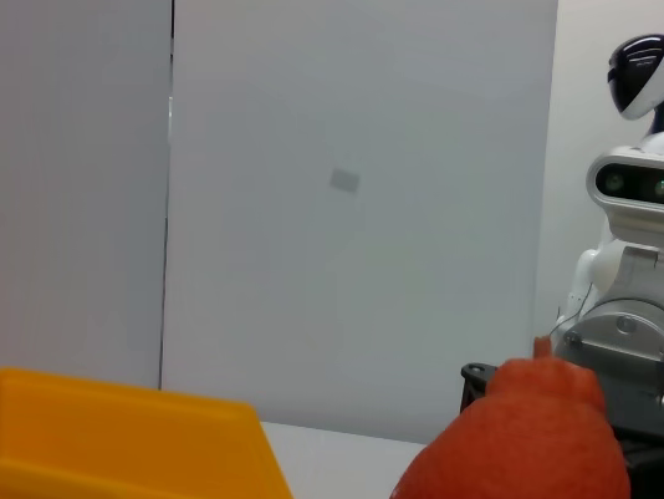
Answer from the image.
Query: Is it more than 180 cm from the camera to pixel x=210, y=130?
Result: no
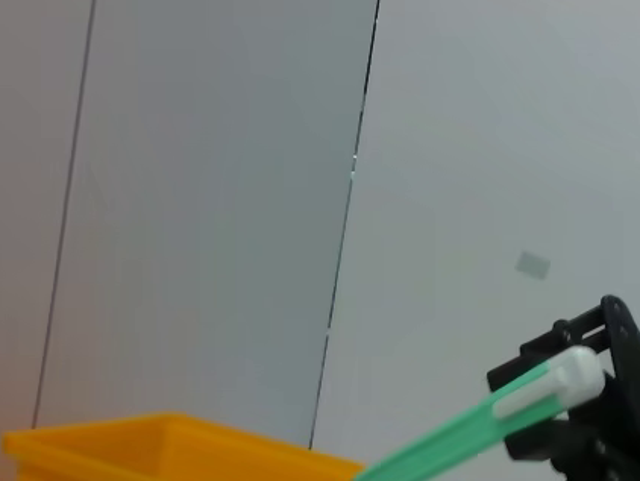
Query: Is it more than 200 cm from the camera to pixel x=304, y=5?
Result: no
